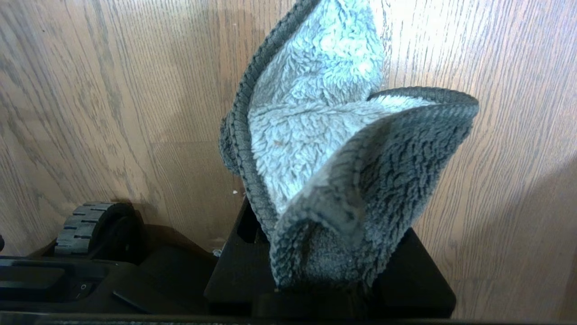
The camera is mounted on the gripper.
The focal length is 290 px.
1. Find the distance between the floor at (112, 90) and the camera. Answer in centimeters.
47cm
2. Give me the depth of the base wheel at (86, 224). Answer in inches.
18in
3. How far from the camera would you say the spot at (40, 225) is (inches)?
23in
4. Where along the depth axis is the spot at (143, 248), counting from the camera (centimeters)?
56cm
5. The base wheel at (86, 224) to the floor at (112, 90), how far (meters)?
0.21m
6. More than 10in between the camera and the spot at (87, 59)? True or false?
True
